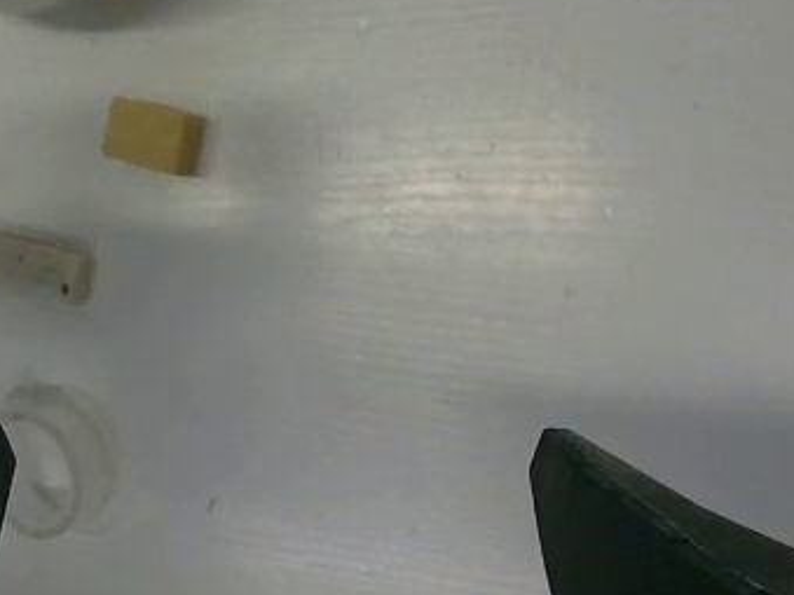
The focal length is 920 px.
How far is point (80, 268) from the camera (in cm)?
35.0
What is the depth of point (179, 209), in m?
0.34
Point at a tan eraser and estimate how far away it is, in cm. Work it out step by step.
Location: (158, 139)
Edges: (108, 128), (200, 146)
Size in the image = sqrt((200 - 108)^2 + (146 - 128)^2) = 94 px
Actual size ≈ 3.5 cm
Depth = focal length * actual size / size in the image = 920 * 3.5 / 94 = 34.3 cm
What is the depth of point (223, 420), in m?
0.34
